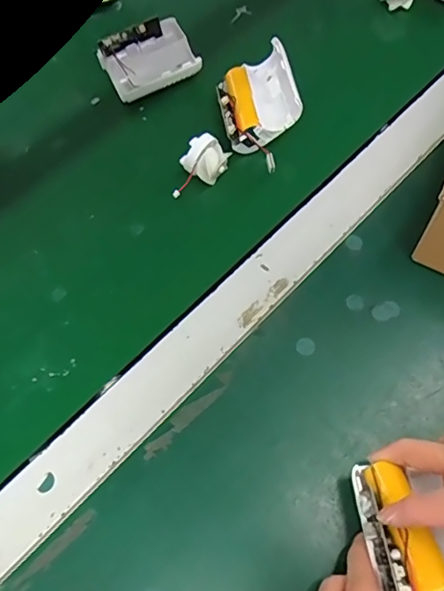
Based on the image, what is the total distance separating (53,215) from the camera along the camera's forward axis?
1.391 feet

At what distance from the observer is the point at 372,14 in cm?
53.6

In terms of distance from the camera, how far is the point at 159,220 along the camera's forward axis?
1.353 ft

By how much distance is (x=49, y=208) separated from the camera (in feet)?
1.402

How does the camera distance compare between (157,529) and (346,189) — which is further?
(346,189)

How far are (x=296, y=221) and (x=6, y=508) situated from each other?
283 mm

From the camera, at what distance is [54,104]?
1.574ft

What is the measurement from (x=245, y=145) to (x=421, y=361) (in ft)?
0.726

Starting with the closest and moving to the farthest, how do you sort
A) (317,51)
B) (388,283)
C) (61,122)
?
(388,283) < (61,122) < (317,51)

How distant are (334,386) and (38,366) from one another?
207 mm

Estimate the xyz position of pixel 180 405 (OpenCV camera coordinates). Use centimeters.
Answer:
(-2.8, 7.4, 34.3)

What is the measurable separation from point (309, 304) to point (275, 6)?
0.337m

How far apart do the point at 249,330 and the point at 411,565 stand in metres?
0.173

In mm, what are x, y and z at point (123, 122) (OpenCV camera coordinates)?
(-89, -156, 464)

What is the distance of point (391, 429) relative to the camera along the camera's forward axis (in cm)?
33.3

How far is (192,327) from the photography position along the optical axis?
36.7 centimetres

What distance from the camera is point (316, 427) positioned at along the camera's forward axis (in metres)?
0.334

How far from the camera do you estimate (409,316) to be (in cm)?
36.9

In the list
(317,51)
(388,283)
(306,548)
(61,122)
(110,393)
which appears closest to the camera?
(306,548)

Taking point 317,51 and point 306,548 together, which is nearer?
point 306,548

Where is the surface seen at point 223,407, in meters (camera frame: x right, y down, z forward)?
(0.001, 0.076, 0.343)

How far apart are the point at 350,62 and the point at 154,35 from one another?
0.678ft

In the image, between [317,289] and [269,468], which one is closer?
[269,468]
